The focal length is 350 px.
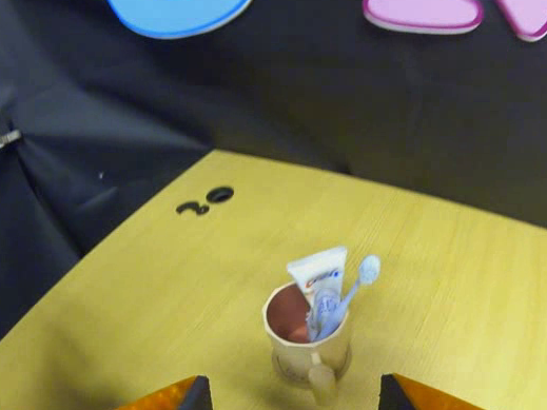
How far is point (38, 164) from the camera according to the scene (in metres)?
0.763

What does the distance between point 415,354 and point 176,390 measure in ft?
0.953

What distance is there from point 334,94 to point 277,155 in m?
0.246

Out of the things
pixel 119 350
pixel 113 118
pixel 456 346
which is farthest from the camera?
pixel 113 118

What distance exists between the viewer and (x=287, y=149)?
0.613 m

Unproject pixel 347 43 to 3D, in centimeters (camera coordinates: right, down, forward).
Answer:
(8.2, -21.4, 34.7)

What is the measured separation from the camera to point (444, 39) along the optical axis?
0.278 meters

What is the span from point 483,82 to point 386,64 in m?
0.112

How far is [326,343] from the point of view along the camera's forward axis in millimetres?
252

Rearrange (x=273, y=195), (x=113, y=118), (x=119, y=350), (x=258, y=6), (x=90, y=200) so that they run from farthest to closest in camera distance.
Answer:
1. (x=90, y=200)
2. (x=113, y=118)
3. (x=273, y=195)
4. (x=119, y=350)
5. (x=258, y=6)

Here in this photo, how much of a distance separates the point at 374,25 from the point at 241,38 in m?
0.184

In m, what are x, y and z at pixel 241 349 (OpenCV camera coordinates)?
(-0.039, 0.192, 0.365)

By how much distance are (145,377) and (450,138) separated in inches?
20.30

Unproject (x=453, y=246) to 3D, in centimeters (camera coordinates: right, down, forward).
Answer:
(25.1, 6.0, 42.2)

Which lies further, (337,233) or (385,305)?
(337,233)

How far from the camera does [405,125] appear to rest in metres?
0.408

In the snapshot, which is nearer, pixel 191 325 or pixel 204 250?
pixel 191 325

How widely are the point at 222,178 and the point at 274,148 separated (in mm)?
144

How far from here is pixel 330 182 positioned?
60.6 cm

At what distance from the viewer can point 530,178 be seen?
34.7cm

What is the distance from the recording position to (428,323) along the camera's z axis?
338 millimetres

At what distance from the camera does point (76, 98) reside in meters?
0.695
